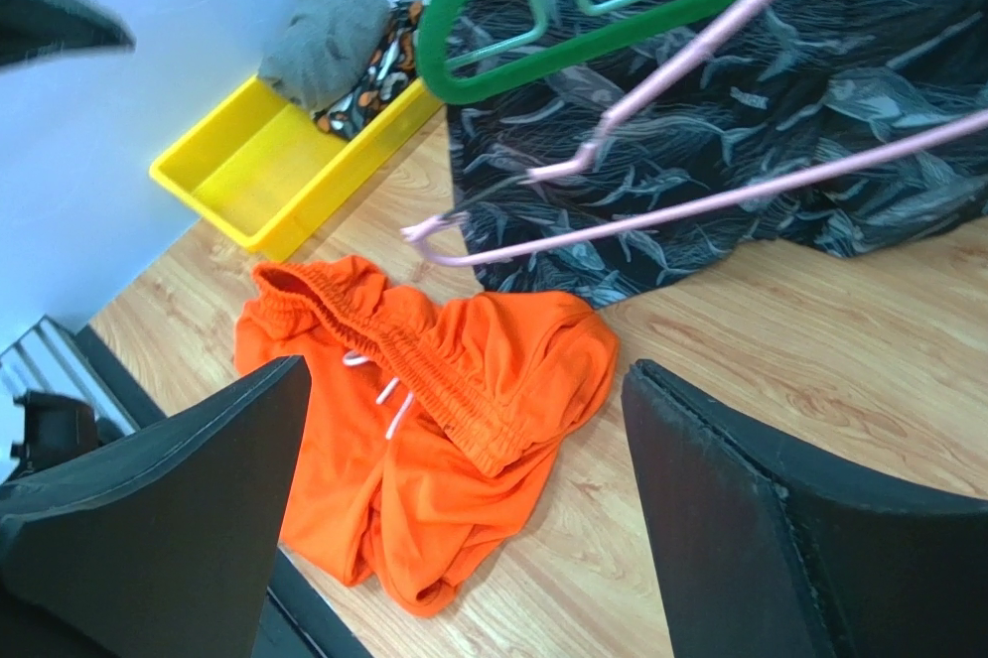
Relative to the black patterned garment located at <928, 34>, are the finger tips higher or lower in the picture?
lower
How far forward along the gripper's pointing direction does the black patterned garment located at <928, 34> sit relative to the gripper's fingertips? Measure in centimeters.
28.3 cm
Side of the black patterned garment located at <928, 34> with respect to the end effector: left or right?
right
